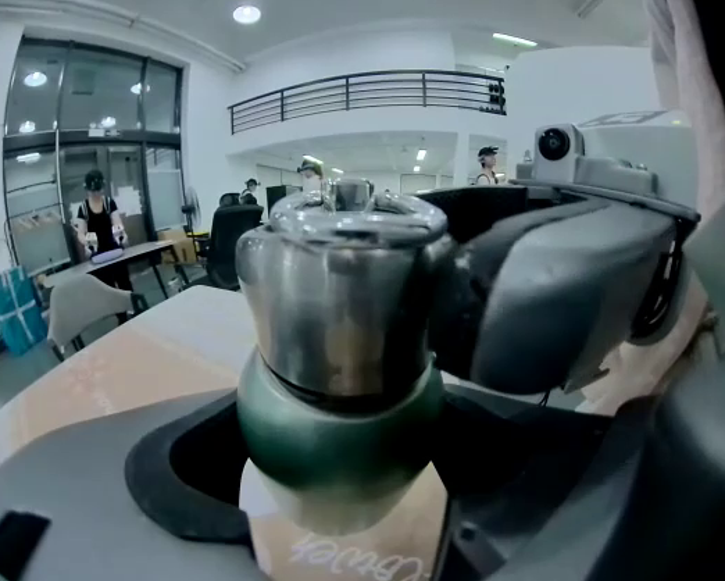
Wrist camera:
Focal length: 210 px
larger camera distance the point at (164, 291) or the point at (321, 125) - The point at (321, 125)
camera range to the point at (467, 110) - 9.5 feet
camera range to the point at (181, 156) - 9.6 feet
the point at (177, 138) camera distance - 8.8 feet
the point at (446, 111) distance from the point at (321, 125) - 7.8 feet
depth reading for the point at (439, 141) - 11.8 feet
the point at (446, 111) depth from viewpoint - 9.8 feet
